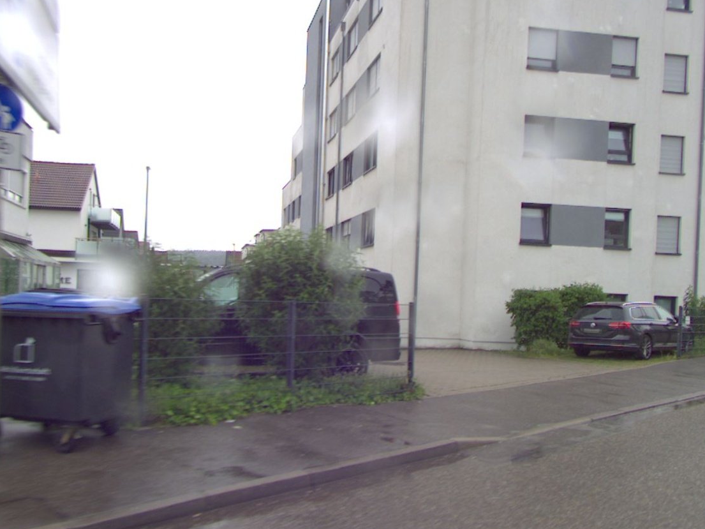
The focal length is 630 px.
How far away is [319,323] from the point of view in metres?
8.71

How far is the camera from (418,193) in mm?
22191

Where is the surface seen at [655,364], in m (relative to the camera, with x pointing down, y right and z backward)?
(2.17, 6.67, -14.92)

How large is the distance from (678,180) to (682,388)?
15.1 meters

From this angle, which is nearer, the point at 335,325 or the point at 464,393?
the point at 335,325

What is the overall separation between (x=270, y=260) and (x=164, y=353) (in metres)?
1.85

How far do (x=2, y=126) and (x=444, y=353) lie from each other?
617 inches

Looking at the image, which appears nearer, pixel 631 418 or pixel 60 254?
pixel 631 418

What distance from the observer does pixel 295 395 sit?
299 inches

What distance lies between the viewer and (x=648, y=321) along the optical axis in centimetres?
1693

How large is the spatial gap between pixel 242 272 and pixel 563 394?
5.28 meters

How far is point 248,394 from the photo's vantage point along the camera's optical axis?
23.8ft

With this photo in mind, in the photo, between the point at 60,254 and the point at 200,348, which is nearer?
the point at 200,348

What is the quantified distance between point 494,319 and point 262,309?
14.5 metres

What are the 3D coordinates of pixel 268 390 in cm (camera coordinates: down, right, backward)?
(143, -99, -734)

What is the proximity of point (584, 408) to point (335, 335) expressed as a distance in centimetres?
363

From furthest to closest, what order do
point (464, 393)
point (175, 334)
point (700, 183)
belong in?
point (700, 183)
point (464, 393)
point (175, 334)

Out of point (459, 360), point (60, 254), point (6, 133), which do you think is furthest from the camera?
point (60, 254)

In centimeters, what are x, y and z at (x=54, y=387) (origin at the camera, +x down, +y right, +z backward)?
(100, -253, -508)

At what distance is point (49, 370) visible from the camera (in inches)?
200

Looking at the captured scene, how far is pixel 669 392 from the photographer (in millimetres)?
11137

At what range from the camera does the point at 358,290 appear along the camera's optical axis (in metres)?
8.97

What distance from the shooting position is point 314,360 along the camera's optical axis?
8872 millimetres
